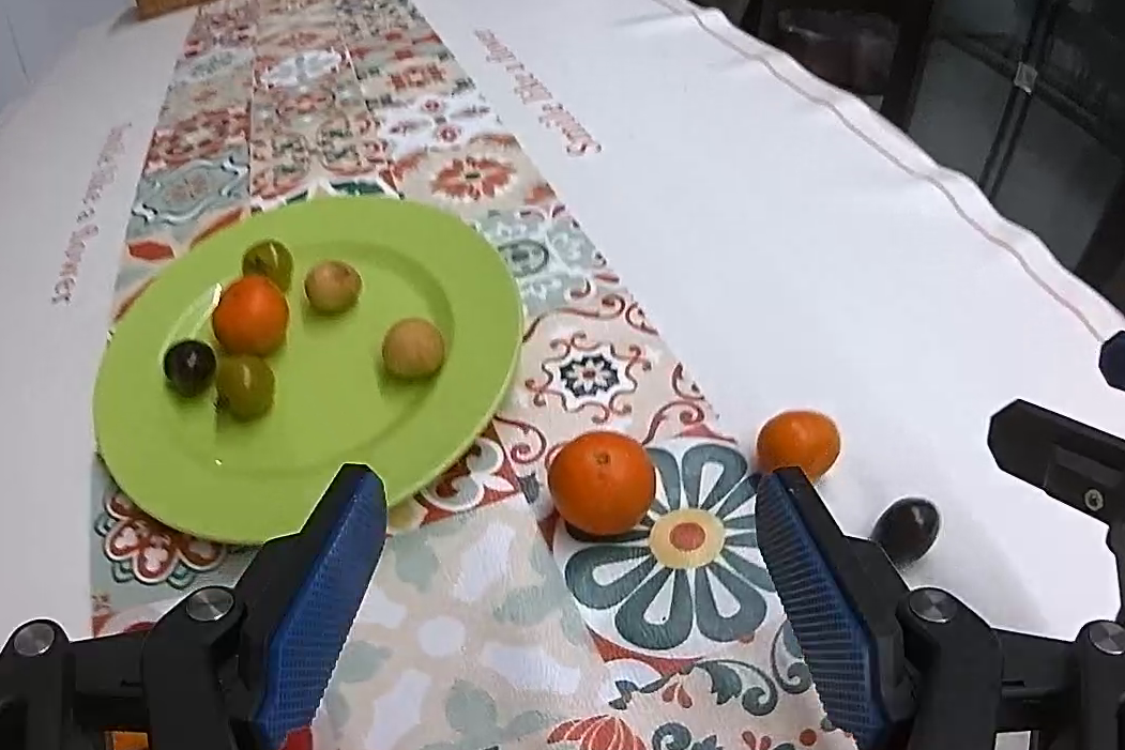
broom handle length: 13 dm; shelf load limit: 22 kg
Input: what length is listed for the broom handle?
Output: the broom handle is listed as 13 dm long.
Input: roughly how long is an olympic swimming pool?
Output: an olympic swimming pool is 50 metres long.
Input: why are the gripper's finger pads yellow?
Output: they're actually blue.
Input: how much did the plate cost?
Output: i can't tell the plate's price from a photo.
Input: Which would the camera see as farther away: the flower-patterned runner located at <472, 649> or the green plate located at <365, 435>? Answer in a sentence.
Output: That would be the green plate.
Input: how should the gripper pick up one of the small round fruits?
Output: close the fingers slowly and squeeze lightly so the fruit doesn't get bruised or roll away.
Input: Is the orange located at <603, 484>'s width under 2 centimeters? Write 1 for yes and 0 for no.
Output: 0
